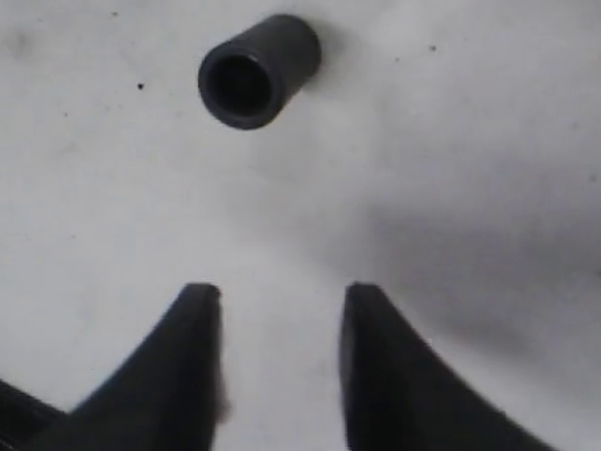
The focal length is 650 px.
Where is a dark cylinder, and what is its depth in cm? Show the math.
Location: (250, 74)
Edges: (230, 40), (289, 99)
Span in the image = √((289 - 230)² + (99 - 40)²) = 83 px
Physical span ≈ 1.6 cm
Distance = focal length · physical span / span in the image = 650 · 1.6 / 83 = 12.5 cm
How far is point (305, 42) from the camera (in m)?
0.142
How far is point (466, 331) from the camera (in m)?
0.163
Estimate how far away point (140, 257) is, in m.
0.186
